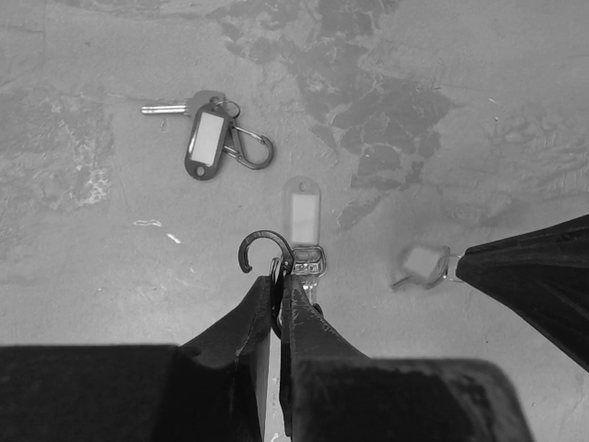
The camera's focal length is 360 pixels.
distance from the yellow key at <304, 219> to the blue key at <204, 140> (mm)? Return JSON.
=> {"value_mm": 79}
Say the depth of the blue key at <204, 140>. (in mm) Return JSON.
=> {"value_mm": 222}
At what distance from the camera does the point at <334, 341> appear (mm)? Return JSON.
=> {"value_mm": 80}
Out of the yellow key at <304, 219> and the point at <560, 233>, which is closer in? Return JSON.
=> {"value": "point at <560, 233>"}
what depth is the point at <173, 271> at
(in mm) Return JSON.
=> {"value_mm": 225}
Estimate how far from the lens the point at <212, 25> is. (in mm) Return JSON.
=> {"value_mm": 236}
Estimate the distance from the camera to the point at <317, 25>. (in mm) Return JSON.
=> {"value_mm": 241}
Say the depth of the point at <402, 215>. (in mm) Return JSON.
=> {"value_mm": 237}
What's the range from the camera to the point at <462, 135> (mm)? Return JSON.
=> {"value_mm": 243}
